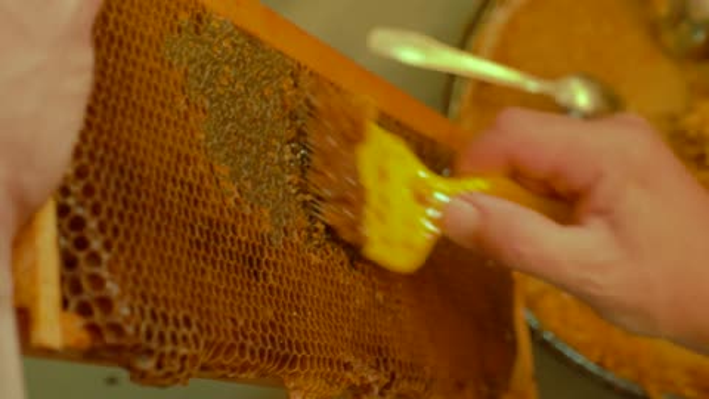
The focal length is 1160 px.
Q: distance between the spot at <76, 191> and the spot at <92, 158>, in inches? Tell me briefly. About 0.7 inches apart.
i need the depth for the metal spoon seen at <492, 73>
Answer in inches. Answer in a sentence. It's about 29.2 inches away.
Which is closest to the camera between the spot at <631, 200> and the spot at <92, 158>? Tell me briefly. Going with the spot at <92, 158>.
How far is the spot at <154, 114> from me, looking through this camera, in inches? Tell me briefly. Approximately 19.4 inches.
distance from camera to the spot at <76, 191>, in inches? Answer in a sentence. The depth is 17.8 inches.
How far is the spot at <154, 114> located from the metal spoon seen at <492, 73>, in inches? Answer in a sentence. That's roughly 12.0 inches.
